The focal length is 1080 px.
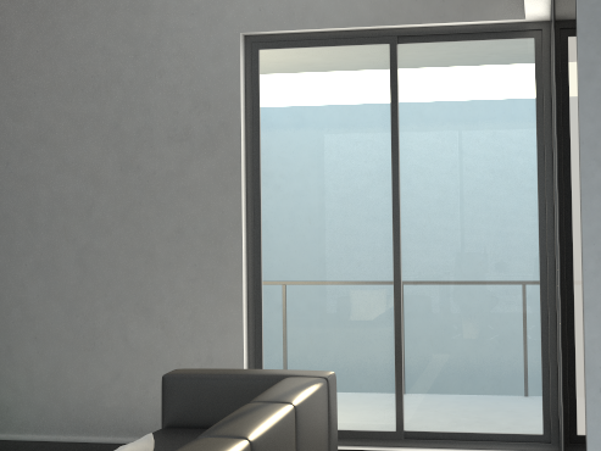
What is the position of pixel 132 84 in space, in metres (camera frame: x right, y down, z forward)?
(-1.13, -0.95, 7.25)

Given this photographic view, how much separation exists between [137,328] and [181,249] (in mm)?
609

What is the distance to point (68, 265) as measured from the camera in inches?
290

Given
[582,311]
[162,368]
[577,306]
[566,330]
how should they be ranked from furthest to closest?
[162,368] > [566,330] > [577,306] > [582,311]

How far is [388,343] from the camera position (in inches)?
276

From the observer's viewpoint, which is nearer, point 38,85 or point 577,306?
point 577,306

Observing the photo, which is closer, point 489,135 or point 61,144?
point 489,135

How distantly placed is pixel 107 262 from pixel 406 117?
2219 millimetres

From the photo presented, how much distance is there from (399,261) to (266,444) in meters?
2.81

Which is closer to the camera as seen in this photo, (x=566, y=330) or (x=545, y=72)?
(x=566, y=330)

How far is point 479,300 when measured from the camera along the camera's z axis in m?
6.90

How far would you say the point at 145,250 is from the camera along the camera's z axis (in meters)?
7.25

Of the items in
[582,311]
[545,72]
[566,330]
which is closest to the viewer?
[582,311]

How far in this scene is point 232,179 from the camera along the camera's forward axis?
23.3 feet

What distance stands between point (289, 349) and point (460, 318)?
44.6 inches

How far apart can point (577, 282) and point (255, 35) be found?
469 centimetres

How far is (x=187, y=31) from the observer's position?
716 centimetres

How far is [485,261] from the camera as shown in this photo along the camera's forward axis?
22.6ft

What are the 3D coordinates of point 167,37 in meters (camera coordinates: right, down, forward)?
(-0.89, -1.26, 7.19)

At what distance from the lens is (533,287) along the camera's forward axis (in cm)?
682

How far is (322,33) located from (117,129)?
4.99 feet

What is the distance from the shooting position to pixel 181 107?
7.18 meters

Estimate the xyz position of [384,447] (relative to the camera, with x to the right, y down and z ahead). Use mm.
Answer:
(539, 1419, 6989)
